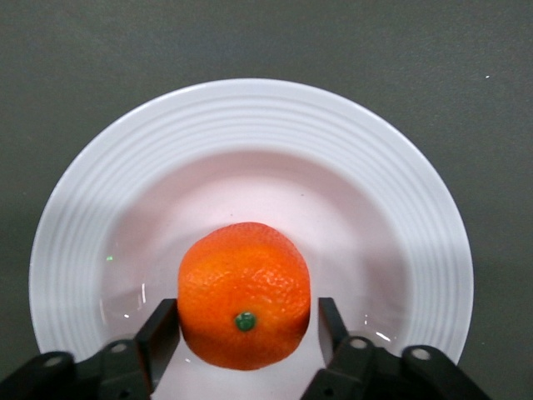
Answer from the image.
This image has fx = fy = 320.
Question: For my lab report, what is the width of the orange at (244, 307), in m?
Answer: 0.057 m

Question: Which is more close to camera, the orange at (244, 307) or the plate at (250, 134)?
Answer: The orange

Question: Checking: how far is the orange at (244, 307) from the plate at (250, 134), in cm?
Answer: 7.6 cm

